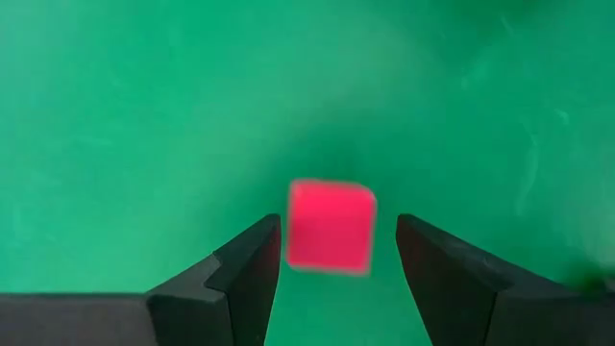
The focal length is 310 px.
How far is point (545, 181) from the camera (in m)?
0.15
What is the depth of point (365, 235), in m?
0.14
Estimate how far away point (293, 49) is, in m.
0.15
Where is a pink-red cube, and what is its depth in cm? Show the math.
Location: (329, 226)
Edges: (287, 222), (372, 231)
Size in pixels = √((372 - 287)² + (231 - 222)²) = 85 px
True size ≈ 3.8 cm
Depth = focal length · true size / size in pixels = 310 · 3.8 / 85 = 13.9 cm
